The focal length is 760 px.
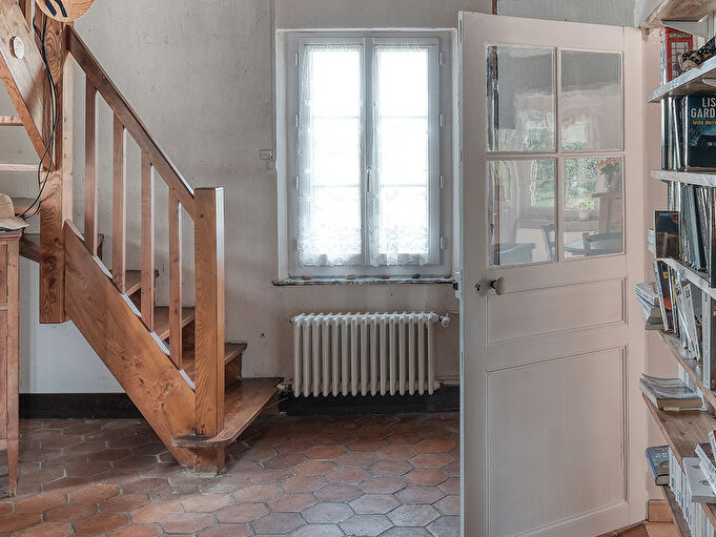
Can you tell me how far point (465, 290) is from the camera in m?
2.82

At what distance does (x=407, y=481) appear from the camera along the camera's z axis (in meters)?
3.85

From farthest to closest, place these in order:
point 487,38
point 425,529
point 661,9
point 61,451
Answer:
point 61,451 → point 425,529 → point 487,38 → point 661,9

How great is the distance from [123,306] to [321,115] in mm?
1713

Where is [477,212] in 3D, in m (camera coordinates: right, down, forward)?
(0.45, -0.21, 2.79)

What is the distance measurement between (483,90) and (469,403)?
1.16m

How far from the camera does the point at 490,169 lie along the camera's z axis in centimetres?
280

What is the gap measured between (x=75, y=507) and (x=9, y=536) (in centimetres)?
31

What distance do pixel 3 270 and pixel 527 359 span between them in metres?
2.46

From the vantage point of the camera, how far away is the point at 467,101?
273cm

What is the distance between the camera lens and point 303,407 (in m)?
4.91

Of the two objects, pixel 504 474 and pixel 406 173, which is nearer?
pixel 504 474

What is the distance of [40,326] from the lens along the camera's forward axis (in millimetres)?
5031

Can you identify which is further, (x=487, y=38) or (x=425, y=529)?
(x=425, y=529)

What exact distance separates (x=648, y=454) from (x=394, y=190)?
2.64 m

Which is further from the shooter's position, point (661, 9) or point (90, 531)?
point (90, 531)

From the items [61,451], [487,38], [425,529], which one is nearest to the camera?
[487,38]

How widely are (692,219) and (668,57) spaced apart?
0.56 meters

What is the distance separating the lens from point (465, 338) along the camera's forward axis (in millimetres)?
2833

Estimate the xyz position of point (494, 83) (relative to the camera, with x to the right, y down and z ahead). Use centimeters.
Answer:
(52, -70, 278)

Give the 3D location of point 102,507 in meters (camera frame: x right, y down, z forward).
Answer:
(-1.12, 1.04, 3.77)

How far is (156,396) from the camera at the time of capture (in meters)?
4.07

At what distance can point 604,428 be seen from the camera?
316cm
